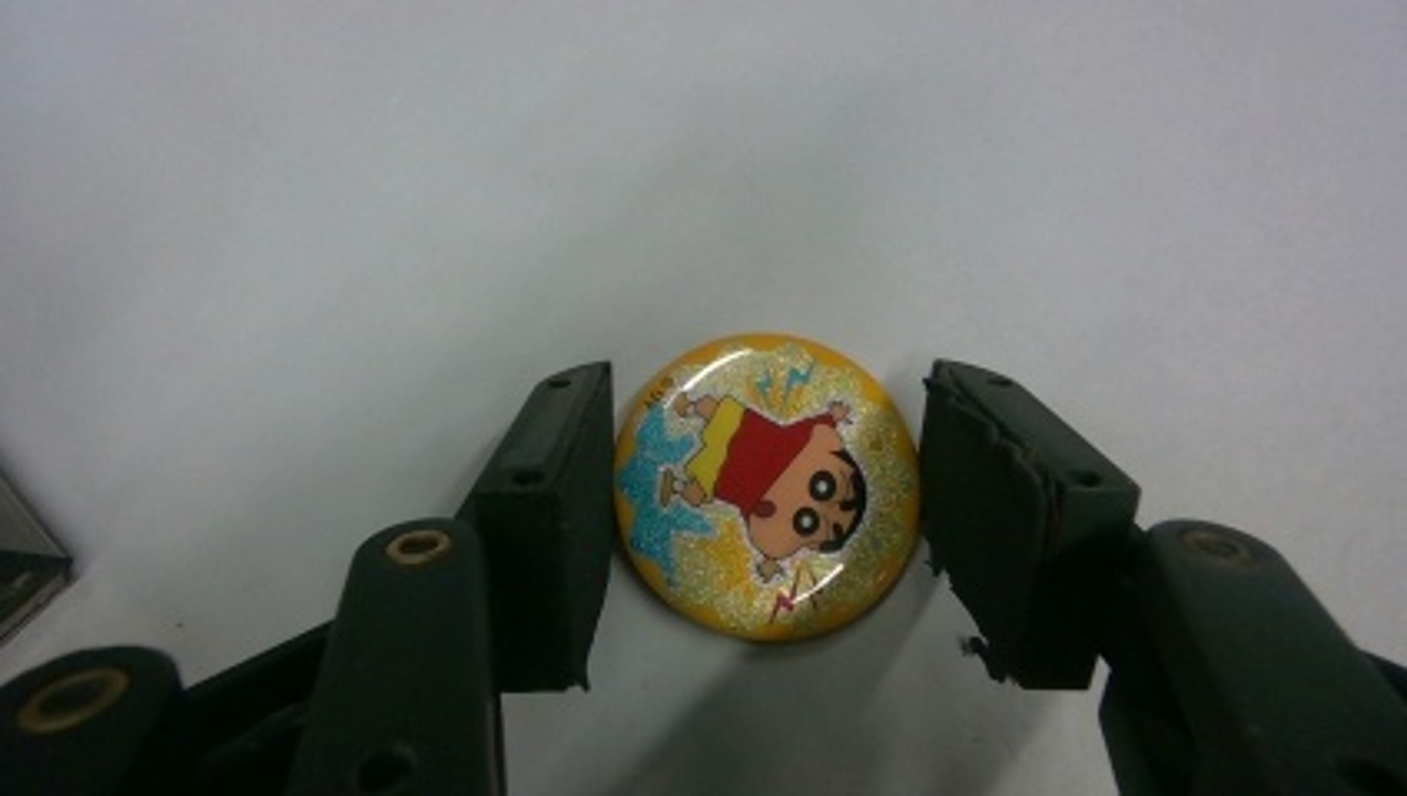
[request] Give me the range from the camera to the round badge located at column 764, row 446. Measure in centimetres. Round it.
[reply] The round badge located at column 764, row 446 sits about 9 cm away.
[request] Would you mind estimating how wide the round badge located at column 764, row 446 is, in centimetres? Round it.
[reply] It's about 4 cm across.
